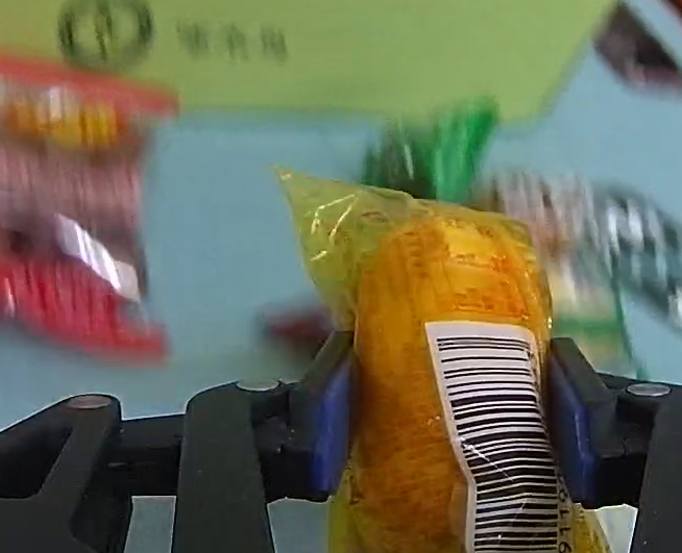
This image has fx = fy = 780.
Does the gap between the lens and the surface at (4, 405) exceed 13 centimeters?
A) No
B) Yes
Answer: B
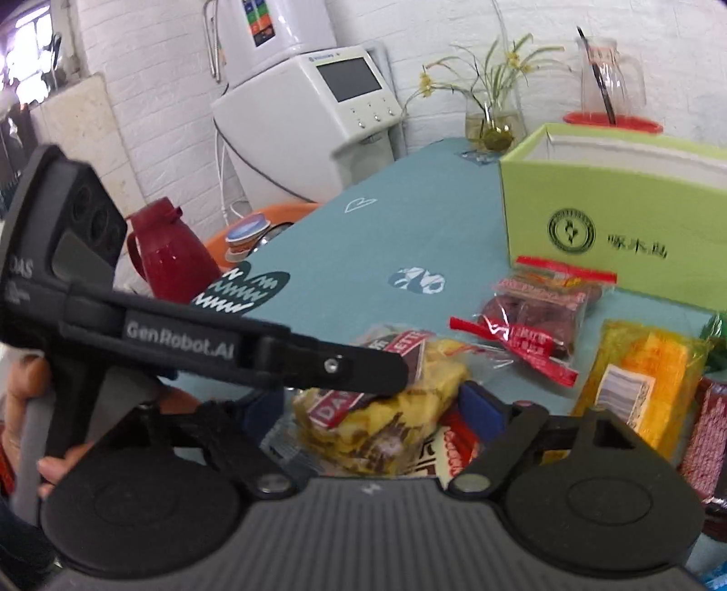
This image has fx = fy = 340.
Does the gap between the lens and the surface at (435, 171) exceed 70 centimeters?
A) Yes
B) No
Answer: B
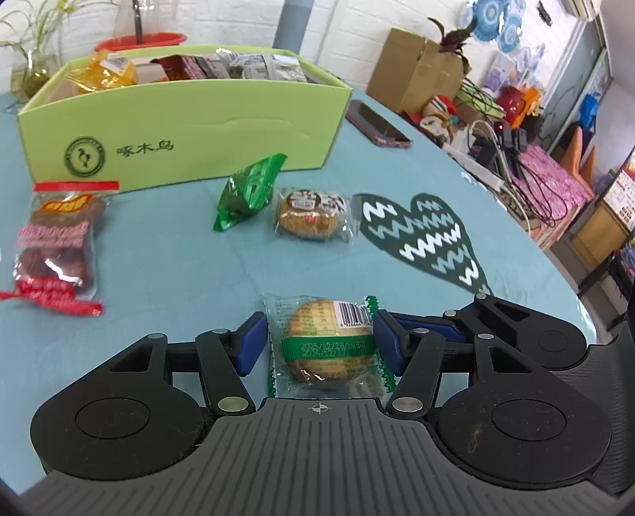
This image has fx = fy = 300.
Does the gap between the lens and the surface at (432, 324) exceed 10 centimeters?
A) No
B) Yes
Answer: B
